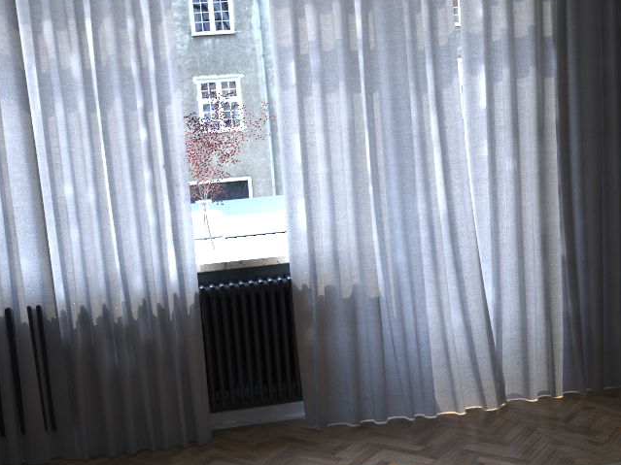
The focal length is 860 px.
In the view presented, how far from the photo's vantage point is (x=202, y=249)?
410cm

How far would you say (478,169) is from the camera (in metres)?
4.13

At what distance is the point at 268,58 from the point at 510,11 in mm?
1171

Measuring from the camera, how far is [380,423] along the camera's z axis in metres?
4.14

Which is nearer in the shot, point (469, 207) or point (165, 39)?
point (165, 39)

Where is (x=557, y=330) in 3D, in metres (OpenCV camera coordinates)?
(1.22, 0.49, 4.28)

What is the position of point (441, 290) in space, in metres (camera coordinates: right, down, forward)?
(0.62, 0.28, 4.10)

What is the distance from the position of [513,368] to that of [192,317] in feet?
5.33

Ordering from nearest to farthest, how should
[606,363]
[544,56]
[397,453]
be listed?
[397,453]
[544,56]
[606,363]

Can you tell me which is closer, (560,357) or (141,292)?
(141,292)

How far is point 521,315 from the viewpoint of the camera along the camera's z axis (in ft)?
14.0

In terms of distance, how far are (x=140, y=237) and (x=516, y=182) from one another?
180cm

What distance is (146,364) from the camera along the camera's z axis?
156 inches

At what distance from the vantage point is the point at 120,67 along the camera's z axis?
3766 mm

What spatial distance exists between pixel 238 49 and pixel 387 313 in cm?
148

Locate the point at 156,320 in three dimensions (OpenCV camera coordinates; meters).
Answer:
(-0.70, 0.40, 3.91)

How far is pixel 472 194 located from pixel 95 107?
1.80 meters

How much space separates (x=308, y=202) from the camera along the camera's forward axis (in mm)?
3965

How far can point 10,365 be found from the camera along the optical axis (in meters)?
3.88

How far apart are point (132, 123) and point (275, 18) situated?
792 mm

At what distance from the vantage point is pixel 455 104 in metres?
4.06

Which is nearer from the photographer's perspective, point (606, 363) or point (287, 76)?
point (287, 76)

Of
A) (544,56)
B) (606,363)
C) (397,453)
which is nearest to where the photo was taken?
(397,453)
